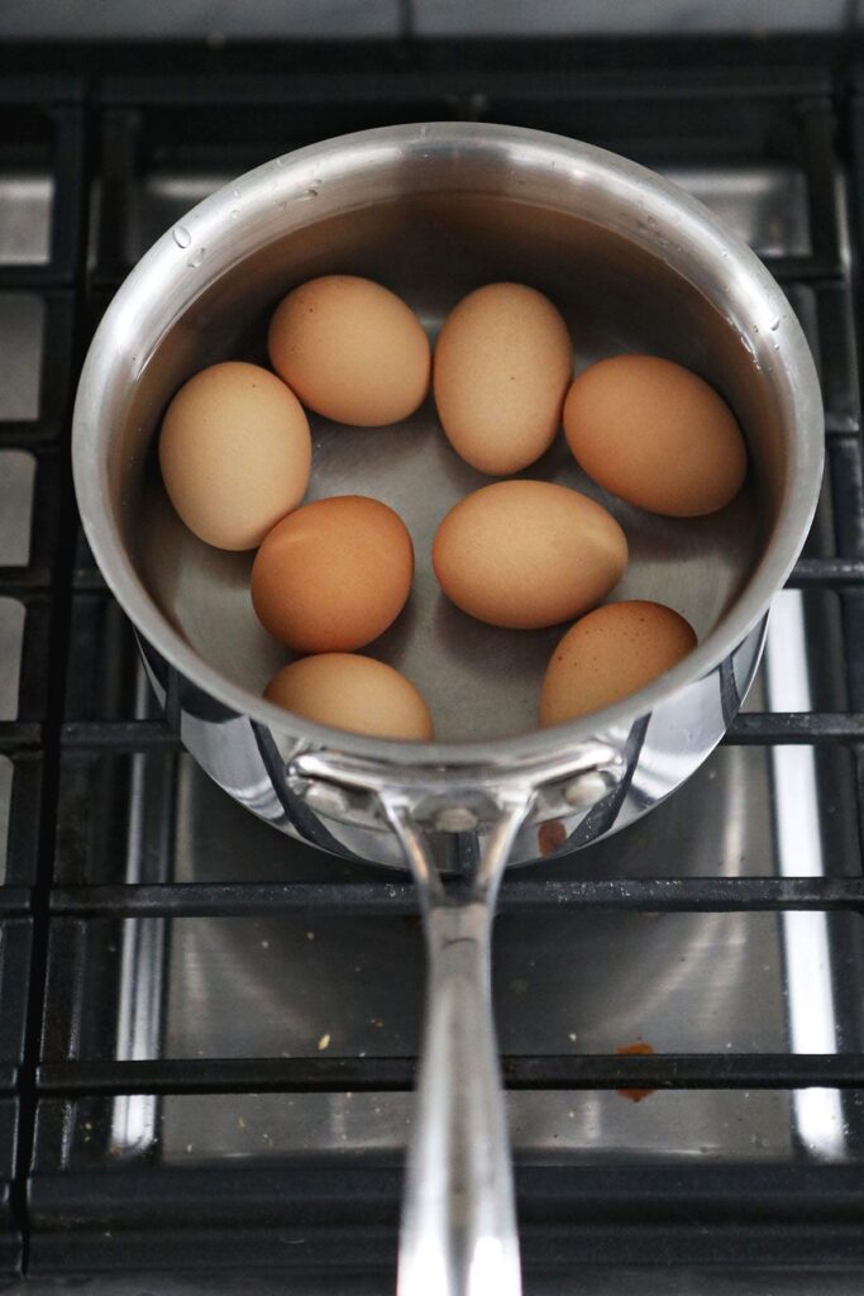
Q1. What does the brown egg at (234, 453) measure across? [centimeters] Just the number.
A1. 4.5

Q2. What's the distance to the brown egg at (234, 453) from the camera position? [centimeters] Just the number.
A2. 66.2

